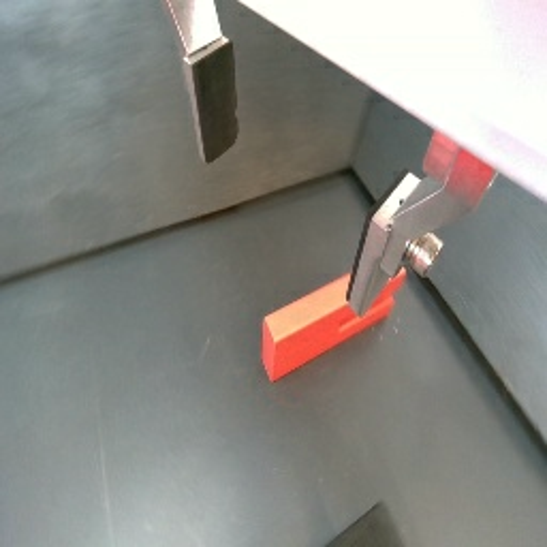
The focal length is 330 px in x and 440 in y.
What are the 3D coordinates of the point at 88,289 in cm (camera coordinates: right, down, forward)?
(-13.7, 0.9, 25.4)

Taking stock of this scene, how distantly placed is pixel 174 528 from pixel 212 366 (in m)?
0.07

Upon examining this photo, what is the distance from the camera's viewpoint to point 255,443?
0.20m

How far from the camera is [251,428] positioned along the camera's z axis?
20.9 cm

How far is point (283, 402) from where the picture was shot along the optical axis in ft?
0.72

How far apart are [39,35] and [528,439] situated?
1.291 feet

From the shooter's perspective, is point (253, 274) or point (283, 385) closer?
point (283, 385)

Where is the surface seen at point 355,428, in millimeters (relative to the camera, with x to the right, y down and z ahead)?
(56, 74, 212)

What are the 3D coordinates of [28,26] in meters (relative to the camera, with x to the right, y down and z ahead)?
(-0.170, -0.132, 0.235)

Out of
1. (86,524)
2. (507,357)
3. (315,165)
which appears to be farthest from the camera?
(315,165)

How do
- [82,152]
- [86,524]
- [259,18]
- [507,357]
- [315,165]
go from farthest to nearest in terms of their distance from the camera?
[315,165] > [259,18] > [82,152] > [507,357] > [86,524]

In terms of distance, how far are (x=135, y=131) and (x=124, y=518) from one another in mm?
205

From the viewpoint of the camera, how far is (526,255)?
0.23m

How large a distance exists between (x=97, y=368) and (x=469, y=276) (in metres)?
0.27

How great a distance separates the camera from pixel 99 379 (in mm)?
220

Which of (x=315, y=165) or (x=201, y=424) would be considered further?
(x=315, y=165)

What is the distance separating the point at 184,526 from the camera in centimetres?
18.1

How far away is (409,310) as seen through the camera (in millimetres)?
259

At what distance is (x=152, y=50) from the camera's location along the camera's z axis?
261 mm

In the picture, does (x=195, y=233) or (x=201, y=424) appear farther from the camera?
(x=195, y=233)

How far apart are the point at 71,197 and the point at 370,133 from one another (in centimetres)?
26.6

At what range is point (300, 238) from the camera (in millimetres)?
290

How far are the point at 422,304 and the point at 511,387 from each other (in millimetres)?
70
